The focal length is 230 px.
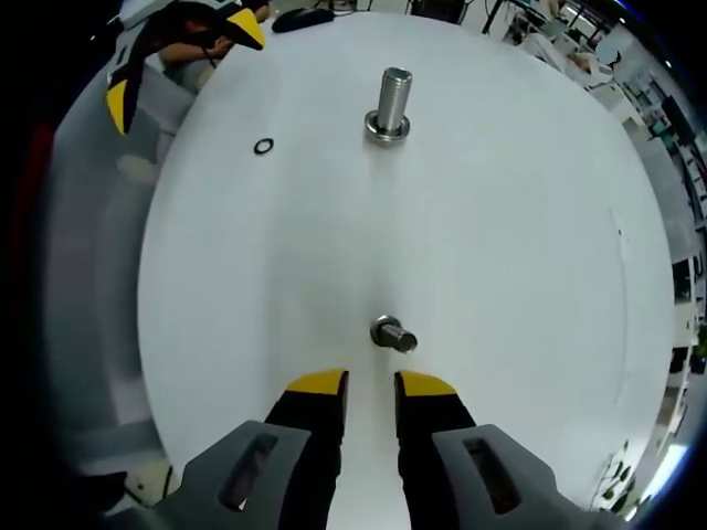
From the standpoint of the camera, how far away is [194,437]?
12.4 cm

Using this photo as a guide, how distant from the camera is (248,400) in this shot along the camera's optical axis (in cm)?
13.5

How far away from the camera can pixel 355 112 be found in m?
0.178

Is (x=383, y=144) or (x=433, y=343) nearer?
(x=433, y=343)

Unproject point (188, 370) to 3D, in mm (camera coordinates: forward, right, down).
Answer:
(135, -137, 79)

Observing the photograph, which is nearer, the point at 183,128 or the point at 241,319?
the point at 241,319

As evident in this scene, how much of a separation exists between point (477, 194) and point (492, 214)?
0.020m

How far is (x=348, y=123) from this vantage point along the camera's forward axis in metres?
0.175

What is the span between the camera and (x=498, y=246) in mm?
161

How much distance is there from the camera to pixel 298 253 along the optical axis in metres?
0.154

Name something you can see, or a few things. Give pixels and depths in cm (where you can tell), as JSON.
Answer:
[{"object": "small bolt", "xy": [392, 332]}, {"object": "large upright bolt", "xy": [389, 105], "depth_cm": 13.3}]

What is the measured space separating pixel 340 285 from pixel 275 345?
60mm

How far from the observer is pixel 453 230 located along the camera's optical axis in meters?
0.161

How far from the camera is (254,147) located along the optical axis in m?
0.168

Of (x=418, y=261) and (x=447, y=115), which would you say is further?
(x=447, y=115)

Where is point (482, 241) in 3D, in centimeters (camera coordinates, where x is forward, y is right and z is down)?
(16.1, 9.2, -2.2)

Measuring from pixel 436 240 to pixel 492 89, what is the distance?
0.807 feet
